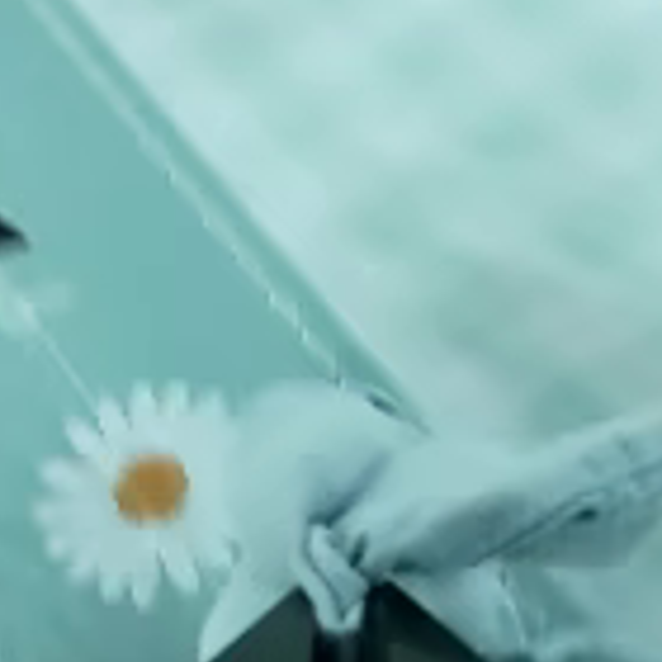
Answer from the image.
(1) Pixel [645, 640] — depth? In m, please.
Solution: Looks like 0.491m.
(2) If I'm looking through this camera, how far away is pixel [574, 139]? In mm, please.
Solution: Roughly 599mm.
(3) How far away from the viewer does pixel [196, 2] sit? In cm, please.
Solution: Approximately 67.4cm.
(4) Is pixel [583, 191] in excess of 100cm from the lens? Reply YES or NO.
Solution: NO
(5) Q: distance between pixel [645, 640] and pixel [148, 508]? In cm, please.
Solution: Somewhere around 25.2cm.
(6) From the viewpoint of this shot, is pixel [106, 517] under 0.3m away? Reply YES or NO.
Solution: NO
